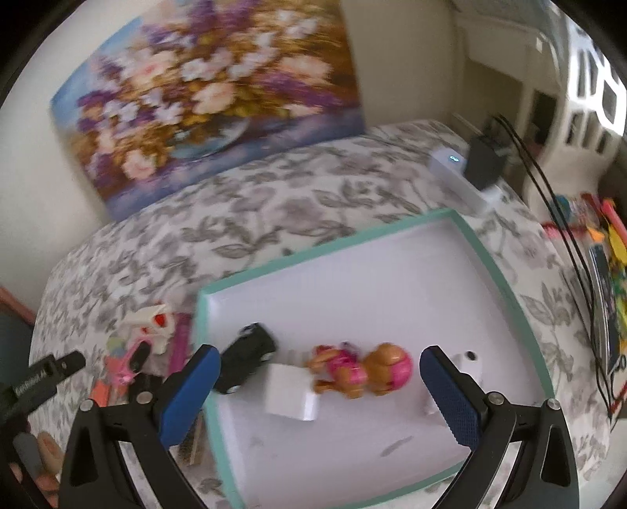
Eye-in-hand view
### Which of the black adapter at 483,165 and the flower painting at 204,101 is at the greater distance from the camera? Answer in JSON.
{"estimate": "flower painting"}

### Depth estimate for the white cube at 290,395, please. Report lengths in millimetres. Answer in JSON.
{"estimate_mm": 168}

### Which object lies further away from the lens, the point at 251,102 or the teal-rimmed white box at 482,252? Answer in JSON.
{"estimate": "point at 251,102"}

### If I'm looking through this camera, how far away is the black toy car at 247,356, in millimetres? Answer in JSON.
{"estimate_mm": 190}

